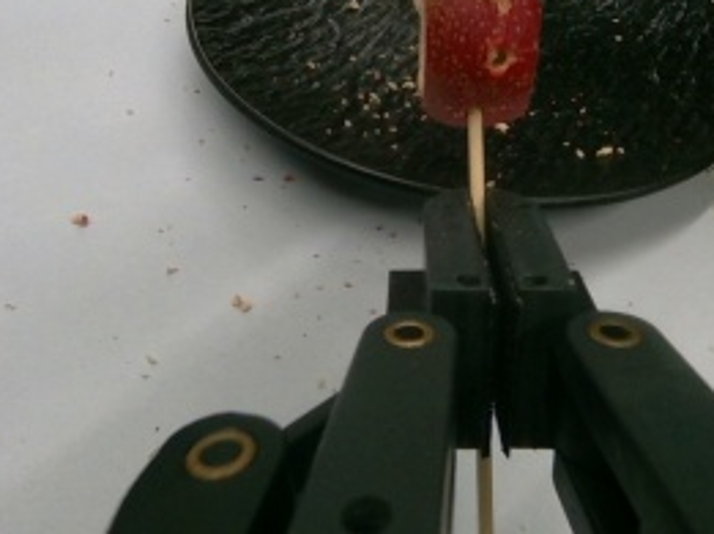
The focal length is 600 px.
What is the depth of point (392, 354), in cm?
6.8
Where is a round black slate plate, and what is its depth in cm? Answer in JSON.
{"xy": [302, 15], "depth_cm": 22.8}
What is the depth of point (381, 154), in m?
0.169
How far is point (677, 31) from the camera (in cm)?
24.1
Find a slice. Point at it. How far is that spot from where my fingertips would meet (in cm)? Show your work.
Where the fingertips would meet: at (466, 245), depth ≈ 11.4 cm
Slice: at (477, 1), depth ≈ 9.4 cm
Ahead = object depth − fingertip depth = 9.4 − 11.4 = -2.0 cm
Right of the fingertips ≈ 0.0 cm
Down from the fingertips ≈ -4.0 cm
Distance = √(ahead² + right² + down²) = √((-2.0)² + 0.0² + (-4.0)²) = 4.5 cm
